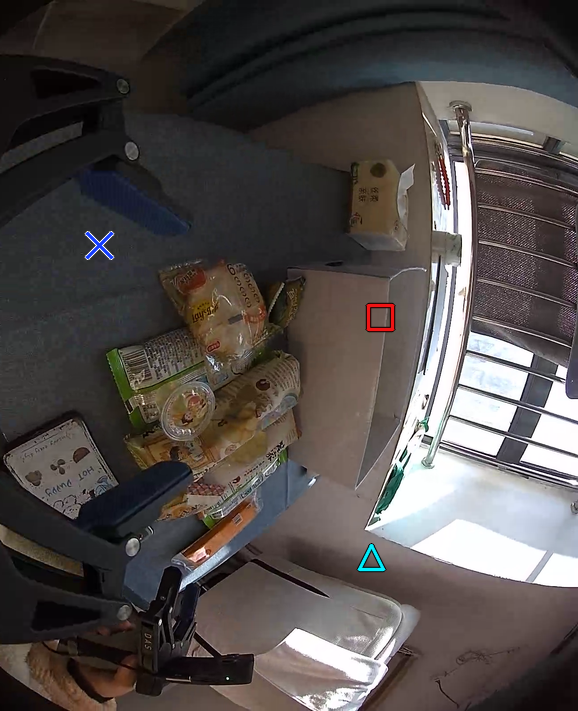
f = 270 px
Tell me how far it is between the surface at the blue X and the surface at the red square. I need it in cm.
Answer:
23.9 cm
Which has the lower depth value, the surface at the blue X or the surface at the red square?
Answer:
the surface at the blue X
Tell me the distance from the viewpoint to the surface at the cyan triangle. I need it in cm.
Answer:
67.4 cm
